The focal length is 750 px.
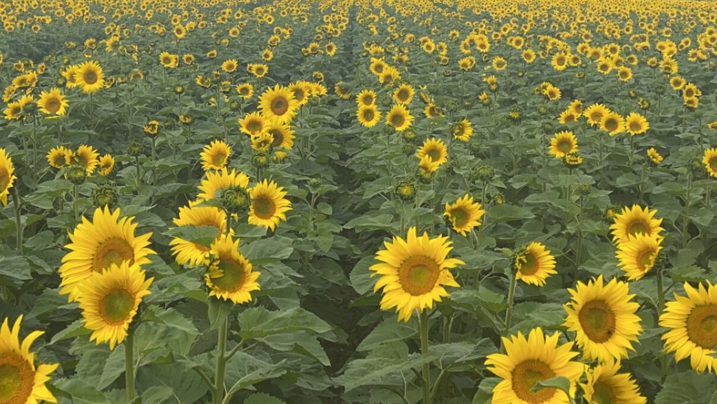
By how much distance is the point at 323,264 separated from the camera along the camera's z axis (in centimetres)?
558

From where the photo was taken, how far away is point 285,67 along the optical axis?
1537 centimetres

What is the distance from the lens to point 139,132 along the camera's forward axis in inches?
366

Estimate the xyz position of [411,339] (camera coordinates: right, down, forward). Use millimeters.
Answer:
(306, 817, 4518)

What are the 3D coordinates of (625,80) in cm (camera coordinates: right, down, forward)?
(415, -191, 1208)

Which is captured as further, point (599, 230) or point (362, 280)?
point (599, 230)

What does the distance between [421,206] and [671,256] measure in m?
2.61

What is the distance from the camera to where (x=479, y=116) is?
9564 mm

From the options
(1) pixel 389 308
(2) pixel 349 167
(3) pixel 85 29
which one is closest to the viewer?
(1) pixel 389 308

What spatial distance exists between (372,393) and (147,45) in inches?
529

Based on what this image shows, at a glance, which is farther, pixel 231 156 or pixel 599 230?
pixel 231 156

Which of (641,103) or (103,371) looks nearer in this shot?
(103,371)

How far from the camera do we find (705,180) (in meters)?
6.98

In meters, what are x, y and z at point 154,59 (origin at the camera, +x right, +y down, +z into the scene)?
(-3.54, -2.47, 12.58)

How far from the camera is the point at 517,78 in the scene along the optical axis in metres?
12.3

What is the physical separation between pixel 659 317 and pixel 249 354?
5.88ft

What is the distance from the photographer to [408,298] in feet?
11.0

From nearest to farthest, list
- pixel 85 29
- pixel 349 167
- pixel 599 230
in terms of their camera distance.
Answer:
pixel 599 230, pixel 349 167, pixel 85 29

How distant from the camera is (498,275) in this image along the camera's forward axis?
493 cm

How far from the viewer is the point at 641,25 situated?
73.8 ft

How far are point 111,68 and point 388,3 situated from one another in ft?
78.9

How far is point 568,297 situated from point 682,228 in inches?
120

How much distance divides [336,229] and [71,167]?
185 centimetres
